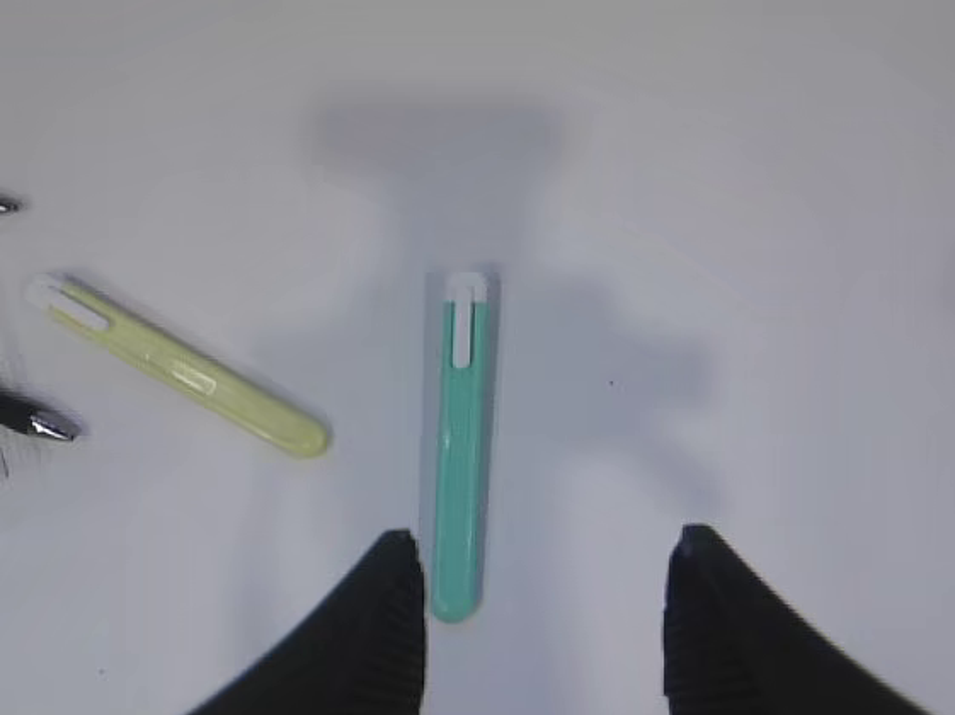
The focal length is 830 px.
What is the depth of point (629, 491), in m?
0.302
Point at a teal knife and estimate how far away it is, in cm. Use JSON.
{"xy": [462, 443], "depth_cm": 29.9}
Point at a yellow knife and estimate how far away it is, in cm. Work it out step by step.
Location: (179, 365)
Endpoints: (37, 282), (325, 450)
Apparent span = sqrt((325 - 37)^2 + (450 - 282)^2) = 333 px
Real span: about 12.8 cm
Depth = focal length * real span / apparent span = 830 * 12.8 / 333 = 31.9 cm
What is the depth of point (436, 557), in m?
0.298
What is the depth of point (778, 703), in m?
0.075
